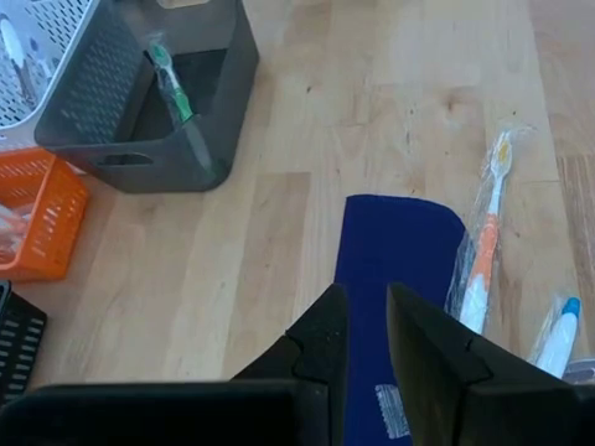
[request] how far away is the spot at pixel <431, 317> from the camera in this shot
Options: 18 millimeters | 9 millimeters | 38 millimeters | 81 millimeters
[reply] 81 millimeters
[request] Measure the straight-line distance from the blue mat seen at <404, 236> to the spot at pixel <381, 207>.
Options: 10 millimeters | 17 millimeters | 6 millimeters | 30 millimeters
[reply] 30 millimeters
[request] The spot at pixel <13, 29> and the blue mat seen at <404, 236>: which one is nearer to the camera?
Options: the blue mat seen at <404, 236> | the spot at pixel <13, 29>
[reply] the blue mat seen at <404, 236>
[request] Can you tell if the spot at pixel <11, 345> is closer to the camera than the spot at pixel <538, 302>?
Options: Yes | No
[reply] No
[request] I'd like the distance from the camera to the spot at pixel <381, 207>.
Options: 627 millimeters | 300 millimeters | 144 millimeters | 69 millimeters
[reply] 300 millimeters
[request] Is the spot at pixel <550, 65> less than 200 millimeters away from where the picture was taken?
Options: Yes | No
[reply] No
